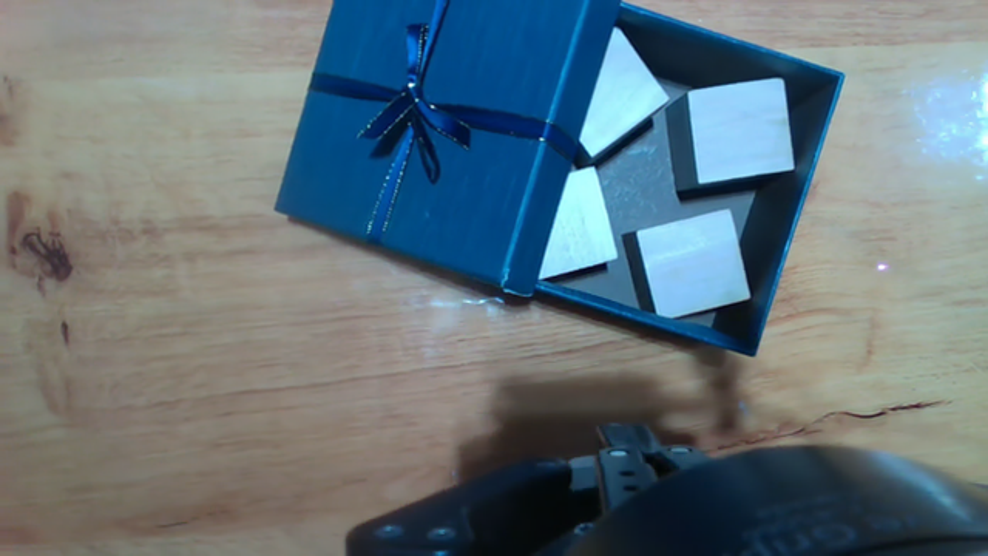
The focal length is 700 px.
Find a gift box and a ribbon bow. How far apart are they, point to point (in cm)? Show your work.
Gift box: at (437, 149), depth: about 34.1 cm
Ribbon bow: at (409, 115), depth: about 34.3 cm
Gap across the image: about 2.2 cm
Depth gap = 34.3 - 34.1 = 0.2 cm
Straight-line distance = sqrt(gap across the image^2 + depth gap^2) = sqrt(2.2^2 + 0.2^2) = 2.2 cm
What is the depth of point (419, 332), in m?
0.418
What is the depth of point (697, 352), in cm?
42.1
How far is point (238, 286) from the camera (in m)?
0.415
